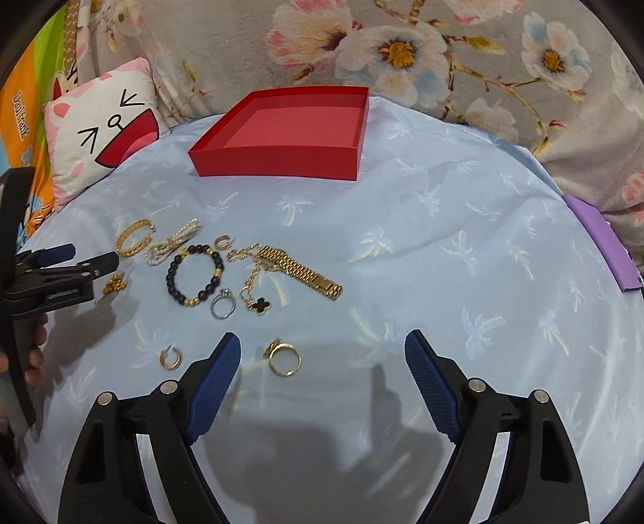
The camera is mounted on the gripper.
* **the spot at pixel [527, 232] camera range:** 0.24 meters
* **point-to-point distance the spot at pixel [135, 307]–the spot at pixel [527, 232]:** 0.44 meters
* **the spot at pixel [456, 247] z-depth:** 0.21 meters
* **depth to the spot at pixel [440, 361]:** 0.09 meters
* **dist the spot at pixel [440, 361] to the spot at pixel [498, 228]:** 0.23 meters
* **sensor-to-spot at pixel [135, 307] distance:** 0.18 meters
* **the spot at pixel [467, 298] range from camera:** 0.18 meters
